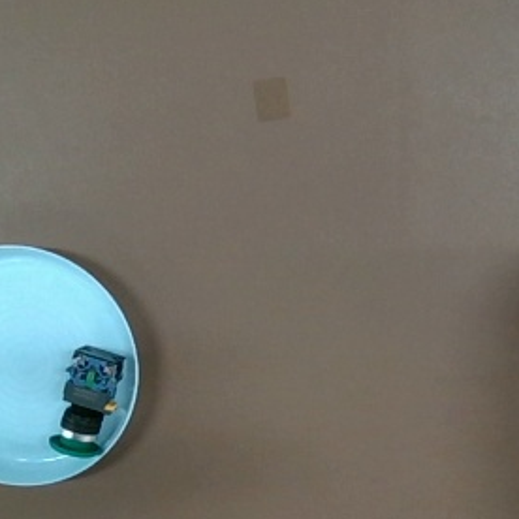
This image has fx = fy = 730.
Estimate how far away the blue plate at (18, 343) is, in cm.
56.2
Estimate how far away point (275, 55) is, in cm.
52.5
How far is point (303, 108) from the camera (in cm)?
52.9
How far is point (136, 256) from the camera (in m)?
0.551
